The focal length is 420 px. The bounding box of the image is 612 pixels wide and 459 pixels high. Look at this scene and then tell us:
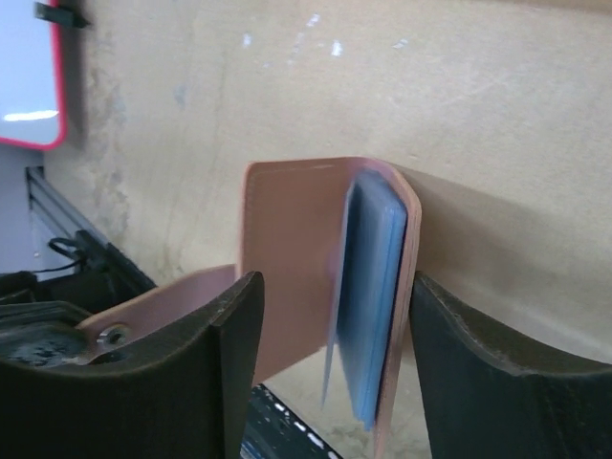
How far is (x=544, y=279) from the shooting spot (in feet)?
0.50

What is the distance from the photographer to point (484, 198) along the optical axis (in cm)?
16.4

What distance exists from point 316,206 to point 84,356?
0.10 m

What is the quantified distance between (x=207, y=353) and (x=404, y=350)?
0.15 metres

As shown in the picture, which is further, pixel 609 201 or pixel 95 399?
pixel 609 201

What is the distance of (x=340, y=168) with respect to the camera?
17.7 centimetres

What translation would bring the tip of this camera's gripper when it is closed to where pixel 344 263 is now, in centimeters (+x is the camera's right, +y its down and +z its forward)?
(0.7, -0.3, 3.6)

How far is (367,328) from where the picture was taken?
154 mm

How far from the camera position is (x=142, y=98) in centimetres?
35.4

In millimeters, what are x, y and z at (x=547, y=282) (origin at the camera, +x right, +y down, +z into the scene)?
(93, 20, 152)

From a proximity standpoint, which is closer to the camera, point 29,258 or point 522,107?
point 522,107

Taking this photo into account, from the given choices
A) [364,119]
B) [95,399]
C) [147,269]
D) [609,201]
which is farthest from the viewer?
[147,269]

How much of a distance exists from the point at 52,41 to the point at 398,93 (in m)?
0.36

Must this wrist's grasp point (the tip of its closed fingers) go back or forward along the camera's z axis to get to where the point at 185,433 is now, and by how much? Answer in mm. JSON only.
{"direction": "back", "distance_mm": 74}

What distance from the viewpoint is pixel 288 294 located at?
0.18 meters

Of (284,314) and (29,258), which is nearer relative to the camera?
(284,314)

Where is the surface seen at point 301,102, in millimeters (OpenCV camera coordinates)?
(-2, -69, 227)

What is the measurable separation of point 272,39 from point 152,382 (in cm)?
21.5

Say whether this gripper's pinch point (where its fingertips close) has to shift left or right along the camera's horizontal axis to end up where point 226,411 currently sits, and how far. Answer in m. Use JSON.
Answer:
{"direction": "left", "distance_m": 0.030}

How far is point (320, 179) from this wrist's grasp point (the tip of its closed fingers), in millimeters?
45

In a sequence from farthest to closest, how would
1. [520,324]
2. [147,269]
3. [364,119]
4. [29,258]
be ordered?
[29,258]
[147,269]
[364,119]
[520,324]

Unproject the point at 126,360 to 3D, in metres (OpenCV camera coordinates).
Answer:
(-0.030, 0.022, 0.072)

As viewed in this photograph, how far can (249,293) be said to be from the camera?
0.403ft

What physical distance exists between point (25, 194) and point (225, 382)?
674mm

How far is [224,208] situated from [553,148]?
0.21 m

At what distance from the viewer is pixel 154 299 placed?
0.494 ft

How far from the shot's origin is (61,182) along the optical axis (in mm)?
544
